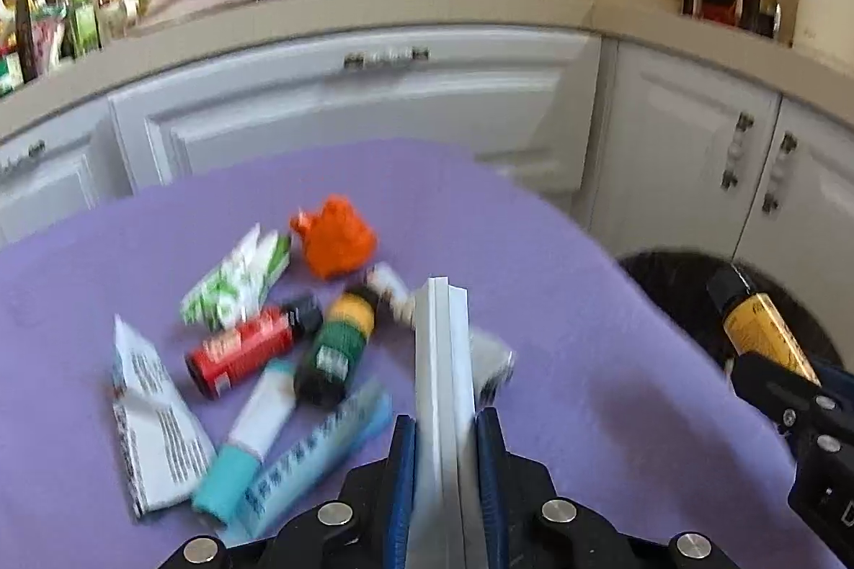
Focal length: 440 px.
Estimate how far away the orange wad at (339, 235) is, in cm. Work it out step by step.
Actual size ≈ 4.1 cm
Edge pixels: (303, 256), (366, 221)
Size in pixels = √((366 - 303)² + (256 - 221)²) = 72 px
Distance = focal length × actual size / size in pixels = 440 × 4.1 / 72 = 25.1 cm
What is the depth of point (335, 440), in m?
0.16
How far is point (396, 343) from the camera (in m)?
0.21
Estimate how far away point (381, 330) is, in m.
0.22
